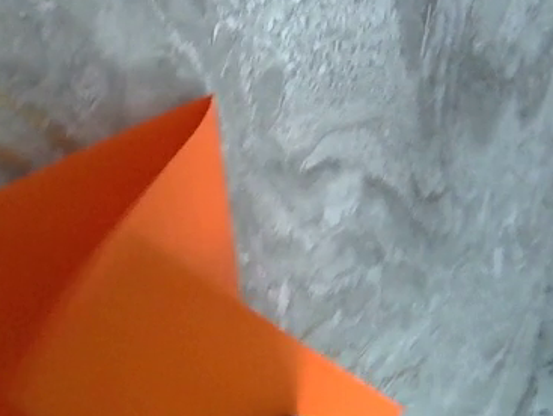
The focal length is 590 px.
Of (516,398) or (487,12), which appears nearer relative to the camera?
(487,12)

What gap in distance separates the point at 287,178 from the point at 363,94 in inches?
1.73

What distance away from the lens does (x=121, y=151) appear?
93 millimetres

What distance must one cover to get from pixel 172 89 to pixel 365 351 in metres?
0.135

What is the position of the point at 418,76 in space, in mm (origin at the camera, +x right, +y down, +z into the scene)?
(47, -44, 205)

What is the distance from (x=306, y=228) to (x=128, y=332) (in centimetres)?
8.8

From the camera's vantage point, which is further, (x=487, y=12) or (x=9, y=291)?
(x=487, y=12)

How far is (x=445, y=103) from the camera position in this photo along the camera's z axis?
23.4cm

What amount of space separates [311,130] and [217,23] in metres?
0.045

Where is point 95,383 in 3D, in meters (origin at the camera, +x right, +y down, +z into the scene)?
(-0.021, 0.021, 0.067)

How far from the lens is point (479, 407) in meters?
0.416

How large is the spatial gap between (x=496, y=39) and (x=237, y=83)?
20.0cm

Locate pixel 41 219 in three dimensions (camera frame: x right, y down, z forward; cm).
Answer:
(-3.3, 0.2, 8.0)

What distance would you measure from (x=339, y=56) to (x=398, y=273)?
9.7cm

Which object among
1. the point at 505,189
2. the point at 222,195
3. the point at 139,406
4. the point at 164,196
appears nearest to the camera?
the point at 139,406

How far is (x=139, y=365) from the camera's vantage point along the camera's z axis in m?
0.072

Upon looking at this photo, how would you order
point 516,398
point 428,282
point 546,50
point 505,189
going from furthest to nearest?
point 516,398 → point 546,50 → point 505,189 → point 428,282

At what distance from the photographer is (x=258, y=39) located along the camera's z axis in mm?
123

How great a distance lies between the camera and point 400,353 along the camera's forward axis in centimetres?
24.2

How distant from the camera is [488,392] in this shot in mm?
434

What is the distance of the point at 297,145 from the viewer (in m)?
0.144

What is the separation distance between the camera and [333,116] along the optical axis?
15.8cm

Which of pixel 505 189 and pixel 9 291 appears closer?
pixel 9 291
